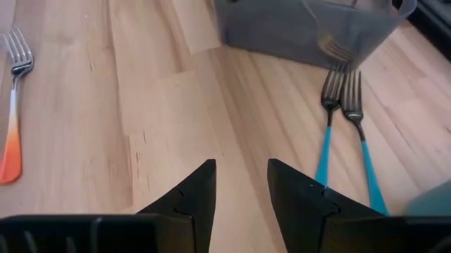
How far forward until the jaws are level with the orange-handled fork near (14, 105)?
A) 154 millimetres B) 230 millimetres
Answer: A
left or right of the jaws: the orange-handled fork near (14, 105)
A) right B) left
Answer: B
